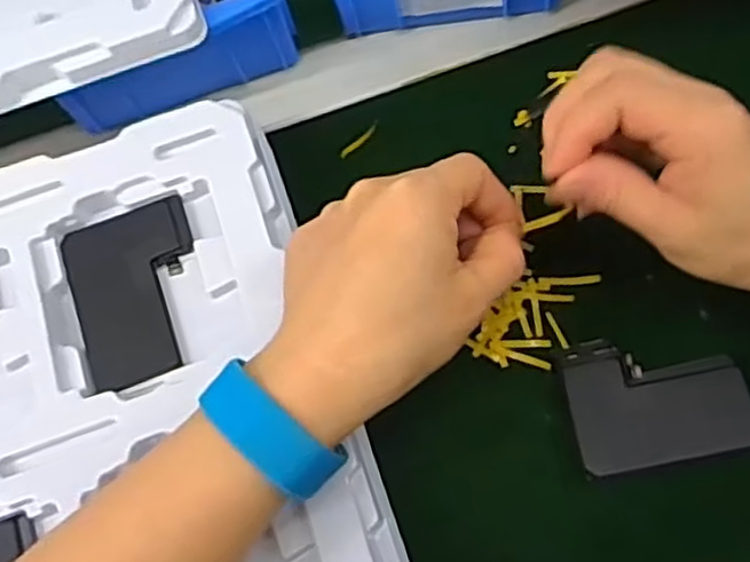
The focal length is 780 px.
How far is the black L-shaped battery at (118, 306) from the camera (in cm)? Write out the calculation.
Edges: (120, 214), (156, 377)
Real span ≈ 7.5 cm
Span in pixels = √((156 - 120)² + (377 - 214)²) = 167 px
Distance from the camera = focal length × real span / span in pixels = 780 × 7.5 / 167 = 35.0 cm
